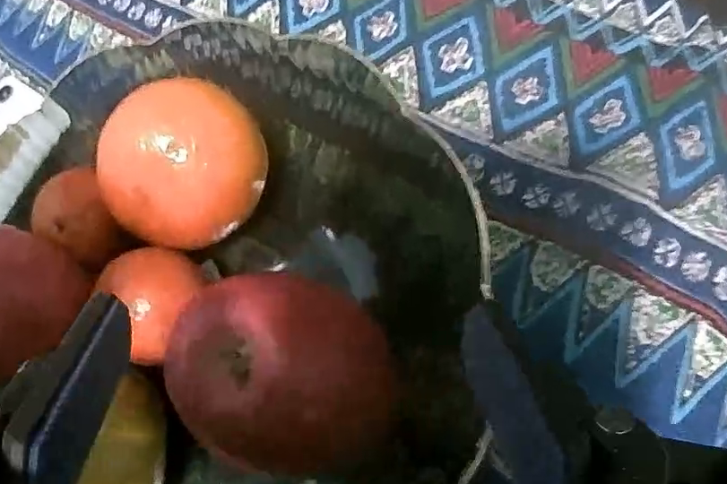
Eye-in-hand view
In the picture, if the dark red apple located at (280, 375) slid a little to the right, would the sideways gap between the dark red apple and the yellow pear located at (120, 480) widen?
Yes.
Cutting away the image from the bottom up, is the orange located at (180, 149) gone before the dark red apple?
No.
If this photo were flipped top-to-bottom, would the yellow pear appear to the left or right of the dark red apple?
Left.
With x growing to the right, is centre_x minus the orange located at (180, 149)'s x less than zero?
No.
